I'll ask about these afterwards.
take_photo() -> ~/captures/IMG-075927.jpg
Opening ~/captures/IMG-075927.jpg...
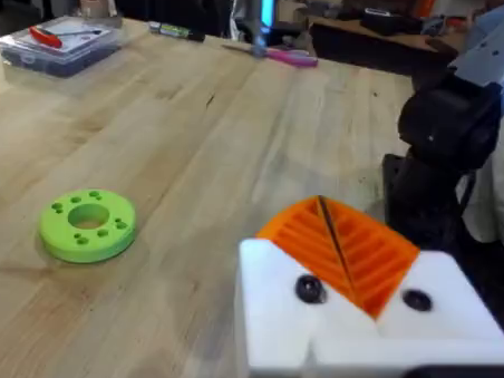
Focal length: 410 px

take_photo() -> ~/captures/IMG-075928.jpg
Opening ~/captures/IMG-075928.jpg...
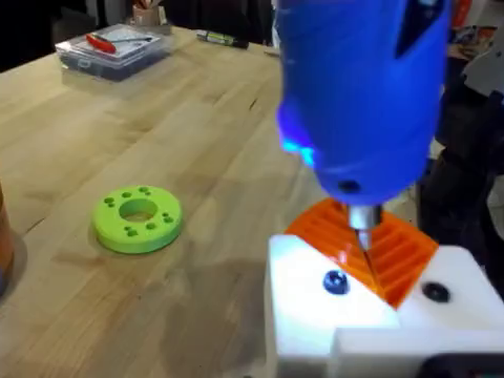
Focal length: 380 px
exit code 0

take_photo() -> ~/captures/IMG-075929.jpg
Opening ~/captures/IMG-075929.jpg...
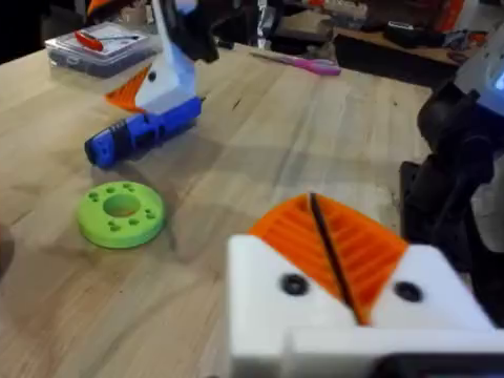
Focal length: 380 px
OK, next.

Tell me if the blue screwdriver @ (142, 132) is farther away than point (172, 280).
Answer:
Yes.
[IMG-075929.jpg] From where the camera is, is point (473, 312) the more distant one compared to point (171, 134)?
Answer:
No.
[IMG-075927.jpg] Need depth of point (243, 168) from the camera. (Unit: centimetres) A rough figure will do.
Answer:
The distance from the camera to point (243, 168) comes out to 52 cm.
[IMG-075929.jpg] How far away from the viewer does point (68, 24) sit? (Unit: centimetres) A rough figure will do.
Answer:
Relative to the camera, point (68, 24) sits at a depth of 213 cm.
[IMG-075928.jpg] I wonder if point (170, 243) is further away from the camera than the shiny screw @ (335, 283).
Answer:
Yes.
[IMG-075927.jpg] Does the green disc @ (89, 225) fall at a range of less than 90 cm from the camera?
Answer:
Yes.
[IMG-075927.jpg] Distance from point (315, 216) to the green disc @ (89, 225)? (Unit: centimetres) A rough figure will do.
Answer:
The 3D distance between the green disc @ (89, 225) and point (315, 216) comes to 30 cm.
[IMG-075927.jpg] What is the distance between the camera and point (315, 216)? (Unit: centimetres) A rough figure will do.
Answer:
The camera depth at point (315, 216) is 15 cm.
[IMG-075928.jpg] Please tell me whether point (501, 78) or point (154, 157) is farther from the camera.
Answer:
Between point (501, 78) and point (154, 157), the one lying at greater depth is point (154, 157).
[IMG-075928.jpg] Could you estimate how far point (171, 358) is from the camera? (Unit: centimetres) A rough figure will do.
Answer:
Point (171, 358) lies at roughly 29 cm from the camera.
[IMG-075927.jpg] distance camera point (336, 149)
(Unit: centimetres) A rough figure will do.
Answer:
In camera coordinates, point (336, 149) has a depth of 60 cm.
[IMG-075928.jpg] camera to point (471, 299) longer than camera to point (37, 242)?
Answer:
No.
